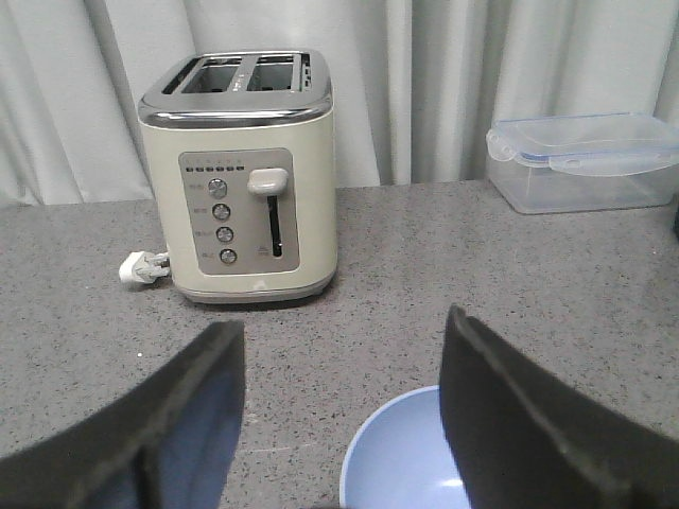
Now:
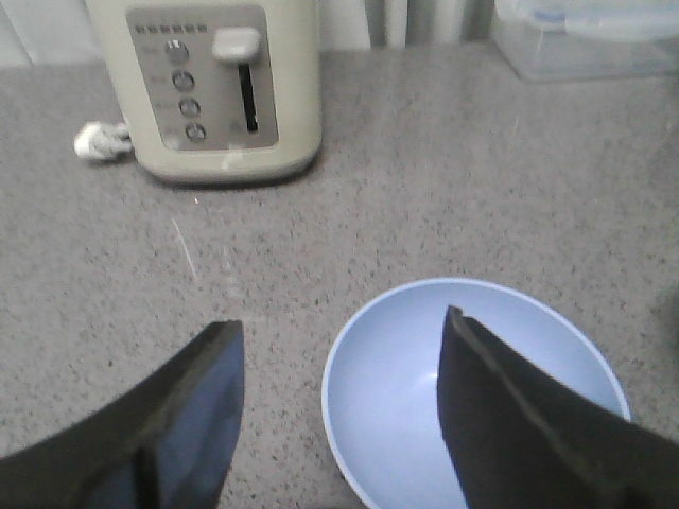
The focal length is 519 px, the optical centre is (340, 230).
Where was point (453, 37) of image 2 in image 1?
[453, 176]
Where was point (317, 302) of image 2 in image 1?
[334, 416]
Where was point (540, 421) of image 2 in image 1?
on the gripper
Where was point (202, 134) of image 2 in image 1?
[233, 257]
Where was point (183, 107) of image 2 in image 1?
[219, 234]
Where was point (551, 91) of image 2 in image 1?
[543, 222]
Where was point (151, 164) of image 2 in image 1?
[186, 286]
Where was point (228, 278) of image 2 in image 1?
[251, 392]
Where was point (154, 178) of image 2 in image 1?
[187, 301]
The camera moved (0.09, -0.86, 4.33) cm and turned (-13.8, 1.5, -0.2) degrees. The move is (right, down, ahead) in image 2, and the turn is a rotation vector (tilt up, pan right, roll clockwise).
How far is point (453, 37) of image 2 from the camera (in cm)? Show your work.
Same point in image 1: (453, 176)
Lens distortion: small
Corrected for the turn = (453, 176) rotated by (13.8, -1.5, 0.2) degrees = (445, 45)
Shift in x = 445 − 453 = -8 px, too small to triangulate
Depth ≈ 61.5 cm
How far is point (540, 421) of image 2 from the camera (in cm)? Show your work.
Same point in image 1: it moves with the camera, so can't triangulate
Depth ≈ 7.5 cm
